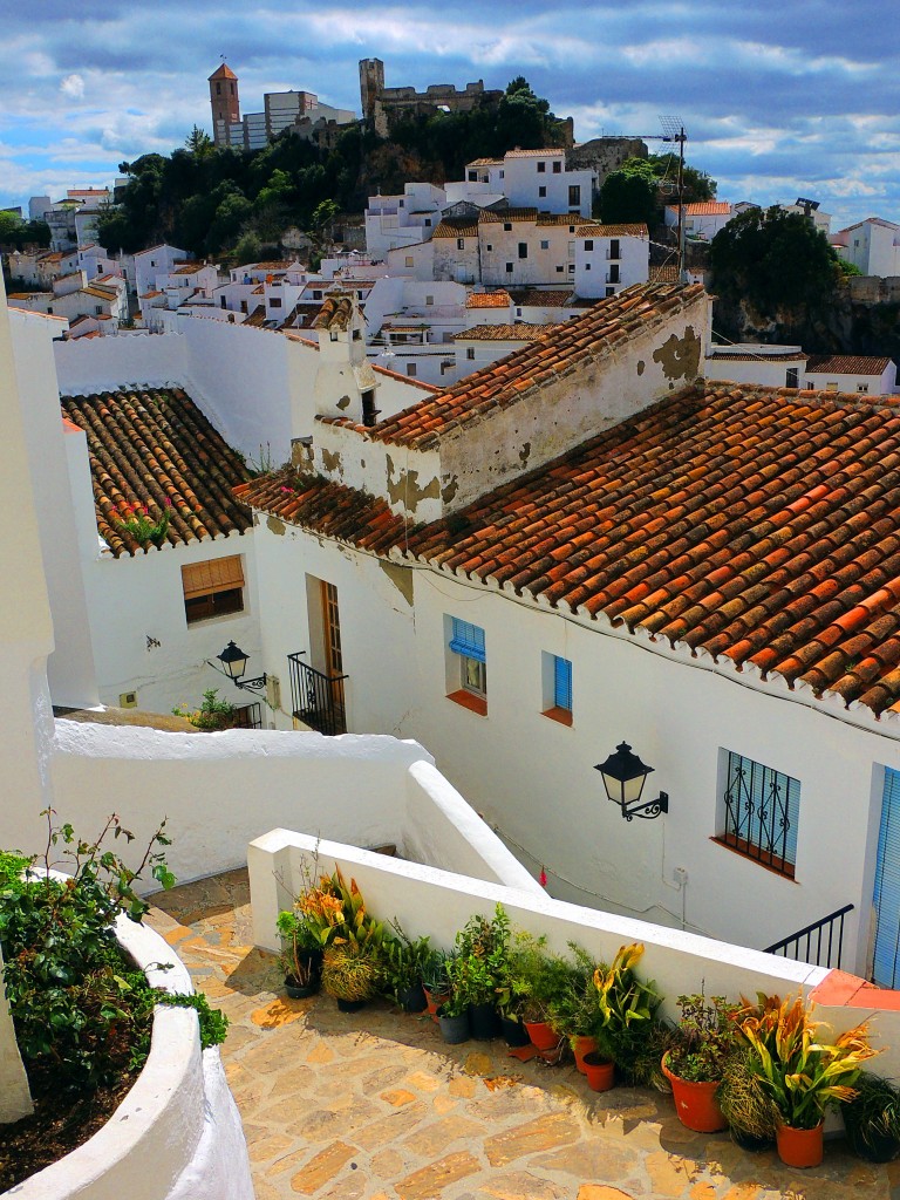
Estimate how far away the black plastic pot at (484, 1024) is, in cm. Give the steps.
Endpoints: (484, 1003), (484, 1041)
Physical size ≈ 22.7 cm
Apparent size = 1041 - 1003 = 38 px
Focal length ≈ 1120 px
Distance from the camera = focal length * physical size / apparent size = 1120 * 22.7 / 38 = 669.1 cm
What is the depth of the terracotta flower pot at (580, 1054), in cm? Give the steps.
Endpoints: (583, 1035), (583, 1074)
Physical size ≈ 21.4 cm
Apparent size = 1074 - 1035 = 39 px
Distance from the camera = focal length * physical size / apparent size = 1120 * 21.4 / 39 = 614.6 cm
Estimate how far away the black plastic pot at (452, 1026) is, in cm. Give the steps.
Endpoints: (448, 1015), (452, 1045)
Physical size ≈ 18.6 cm
Apparent size = sqrt((452 - 448)^2 + (1045 - 1015)^2) = 30 px
Distance from the camera = focal length * physical size / apparent size = 1120 * 18.6 / 30 = 694.4 cm
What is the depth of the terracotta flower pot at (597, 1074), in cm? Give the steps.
Endpoints: (599, 1052), (599, 1093)
Physical size ≈ 22.5 cm
Apparent size = 1093 - 1052 = 41 px
Distance from the camera = focal length * physical size / apparent size = 1120 * 22.5 / 41 = 614.6 cm
